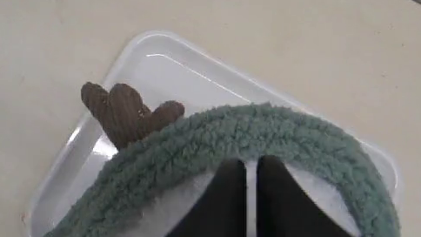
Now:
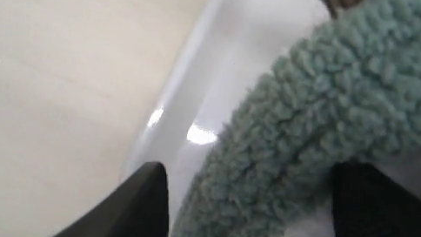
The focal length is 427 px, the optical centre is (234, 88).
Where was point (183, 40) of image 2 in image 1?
[74, 120]
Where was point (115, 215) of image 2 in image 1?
on the gripper
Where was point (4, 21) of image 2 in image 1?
out of view
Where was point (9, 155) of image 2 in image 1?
out of view
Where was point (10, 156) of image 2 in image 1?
out of view
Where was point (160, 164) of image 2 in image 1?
on the gripper
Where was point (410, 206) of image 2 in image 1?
on the gripper
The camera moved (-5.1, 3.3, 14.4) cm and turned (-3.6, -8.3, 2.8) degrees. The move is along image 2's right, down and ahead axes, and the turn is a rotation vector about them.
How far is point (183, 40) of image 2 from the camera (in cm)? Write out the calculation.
Same point in image 1: (74, 120)
Lens distortion: small
Corrected for the turn = (74, 120) rotated by (3.6, 8.3, -2.8) degrees = (143, 98)
Shift in y = 98 - 40 = 58 px
Pixels from centre = 98 - 88 = 10 px
Depth = (focal length * move down - pixels from centre * move ahead) / shift = (427 * 3.3 - 10 * 14.4) / 58 = (1409.1 - 144) / 58 = 1265.1 / 58 = 21.8 cm
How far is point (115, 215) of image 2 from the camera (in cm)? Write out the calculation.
Same point in image 1: it moves with the camera, so can't triangulate
Estimated depth ~ 8.6 cm
